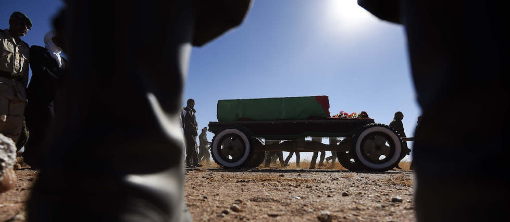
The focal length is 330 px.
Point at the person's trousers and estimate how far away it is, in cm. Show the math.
Location: (38, 132)
Edges: (34, 167), (42, 103)
Span in pixels = √((42 − 34)² + (167 − 103)²) = 64 px
Physical span ≈ 84.4 cm
Depth = focal length × physical span / span in pixels = 330 × 84.4 / 64 = 435.2 cm
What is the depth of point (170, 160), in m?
1.331
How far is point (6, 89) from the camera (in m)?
4.039
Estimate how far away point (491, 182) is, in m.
1.236
